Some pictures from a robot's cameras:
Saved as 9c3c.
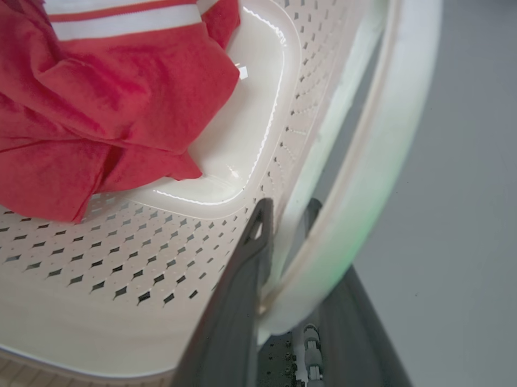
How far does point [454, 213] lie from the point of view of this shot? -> approx. 14.7 inches
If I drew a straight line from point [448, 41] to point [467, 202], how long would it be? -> approx. 9.4 inches
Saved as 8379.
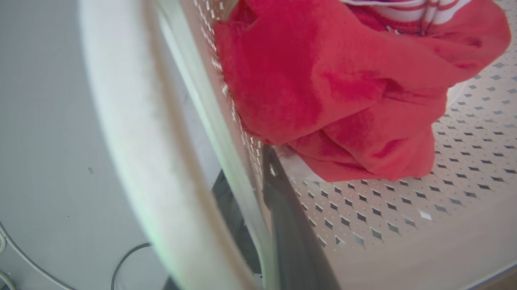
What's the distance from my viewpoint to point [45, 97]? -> approx. 14.7 inches
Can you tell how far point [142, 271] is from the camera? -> approx. 16.4 inches
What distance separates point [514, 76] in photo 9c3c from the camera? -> approx. 13.7 inches
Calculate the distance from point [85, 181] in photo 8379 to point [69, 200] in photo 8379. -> approx. 2.2 inches
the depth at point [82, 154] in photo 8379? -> approx. 15.4 inches
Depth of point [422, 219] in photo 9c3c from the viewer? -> approx. 14.9 inches
